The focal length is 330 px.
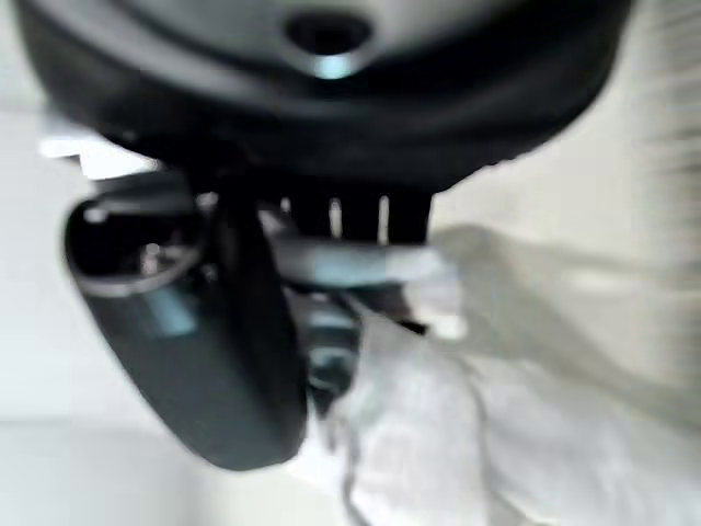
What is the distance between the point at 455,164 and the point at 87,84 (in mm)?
61

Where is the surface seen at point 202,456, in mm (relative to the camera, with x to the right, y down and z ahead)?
(-40, 50, 90)

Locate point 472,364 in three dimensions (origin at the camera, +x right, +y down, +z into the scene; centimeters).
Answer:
(3.8, 2.8, 10.2)

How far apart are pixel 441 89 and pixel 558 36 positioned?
0.014 m

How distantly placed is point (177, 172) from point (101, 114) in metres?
0.013

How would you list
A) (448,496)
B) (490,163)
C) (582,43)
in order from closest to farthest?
1. (582,43)
2. (490,163)
3. (448,496)

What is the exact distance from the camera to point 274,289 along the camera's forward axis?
0.078 m

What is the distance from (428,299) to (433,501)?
0.056 metres

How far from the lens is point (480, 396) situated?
0.098m

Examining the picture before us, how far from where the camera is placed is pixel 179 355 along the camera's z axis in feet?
0.217

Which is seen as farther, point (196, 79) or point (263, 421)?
point (263, 421)

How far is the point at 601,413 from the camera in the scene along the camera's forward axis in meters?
0.103

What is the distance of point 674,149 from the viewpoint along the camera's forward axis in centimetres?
20.5

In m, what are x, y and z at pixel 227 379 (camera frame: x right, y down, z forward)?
(-0.027, 0.023, 0.072)

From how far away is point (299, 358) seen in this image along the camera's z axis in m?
0.088

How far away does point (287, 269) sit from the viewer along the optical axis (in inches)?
3.71

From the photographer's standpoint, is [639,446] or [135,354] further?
[639,446]

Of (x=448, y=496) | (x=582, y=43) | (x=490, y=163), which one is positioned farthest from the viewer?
(x=448, y=496)

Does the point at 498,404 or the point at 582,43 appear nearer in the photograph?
the point at 582,43

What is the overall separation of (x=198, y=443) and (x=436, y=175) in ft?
0.288

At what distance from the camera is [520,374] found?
106mm

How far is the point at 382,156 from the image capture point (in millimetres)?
62

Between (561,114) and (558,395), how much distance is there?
0.289 ft
